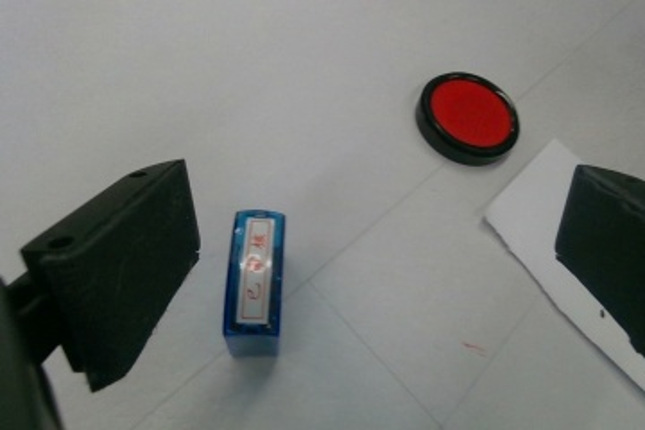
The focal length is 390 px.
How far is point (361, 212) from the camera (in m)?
0.22
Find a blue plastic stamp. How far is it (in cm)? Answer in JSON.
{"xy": [255, 271], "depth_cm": 13.6}
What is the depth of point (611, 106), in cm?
30.1
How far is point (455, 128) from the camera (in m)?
0.24
